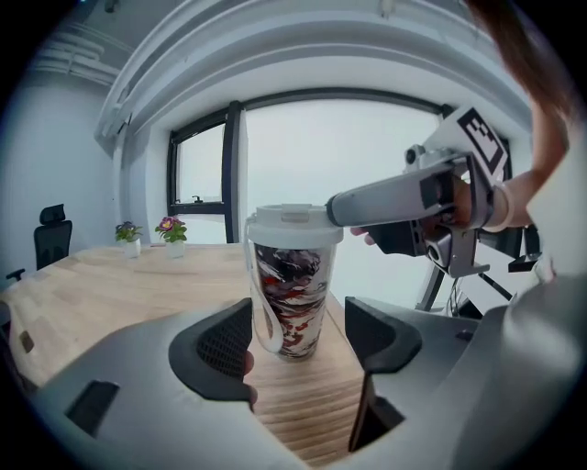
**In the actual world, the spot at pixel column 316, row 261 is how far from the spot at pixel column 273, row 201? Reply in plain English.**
Going straight from the spot at pixel column 316, row 261 to the spot at pixel column 273, row 201 covers 39.2 in.

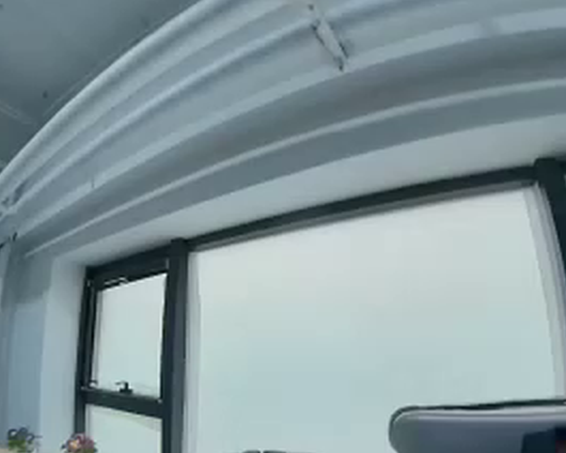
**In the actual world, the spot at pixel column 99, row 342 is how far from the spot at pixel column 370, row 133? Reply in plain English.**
Going straight from the spot at pixel column 99, row 342 to the spot at pixel column 370, row 133 covers 81.6 in.

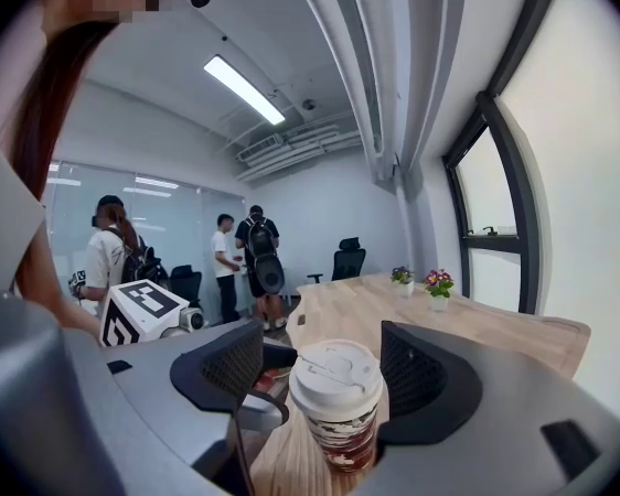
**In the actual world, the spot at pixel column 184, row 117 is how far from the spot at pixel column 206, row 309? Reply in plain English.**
Going straight from the spot at pixel column 184, row 117 to the spot at pixel column 206, row 309 covers 141.2 in.

